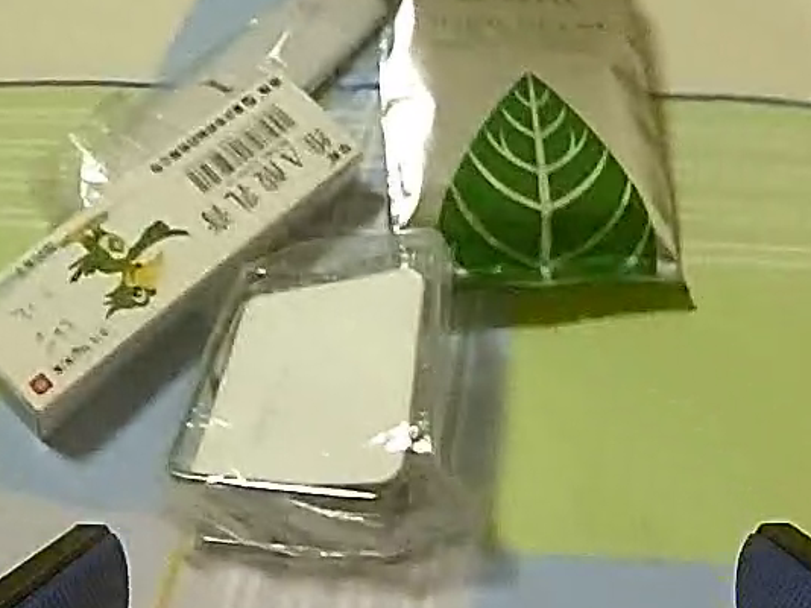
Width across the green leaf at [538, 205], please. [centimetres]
5.1 cm
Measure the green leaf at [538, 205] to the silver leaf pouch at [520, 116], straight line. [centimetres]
2.7 cm
